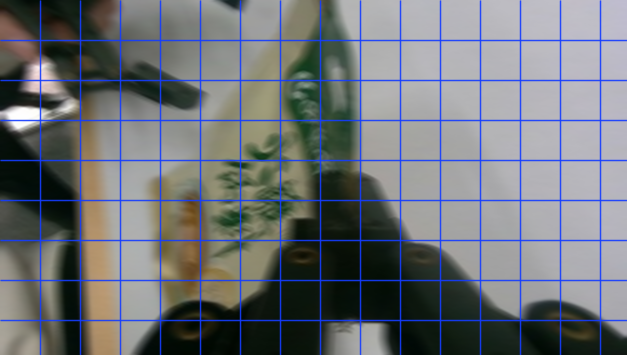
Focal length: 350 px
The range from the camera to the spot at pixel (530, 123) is 212 millimetres.
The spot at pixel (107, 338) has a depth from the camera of 202 millimetres.
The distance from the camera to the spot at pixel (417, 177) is 210 millimetres.
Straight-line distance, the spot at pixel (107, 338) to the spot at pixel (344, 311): 189 millimetres.
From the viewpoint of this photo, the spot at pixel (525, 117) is 214 millimetres away.
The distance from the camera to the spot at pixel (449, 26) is 249 millimetres.
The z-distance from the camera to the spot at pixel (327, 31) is 109 millimetres.
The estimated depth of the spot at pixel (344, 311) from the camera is 81 millimetres.
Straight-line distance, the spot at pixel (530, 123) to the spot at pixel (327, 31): 166 millimetres.
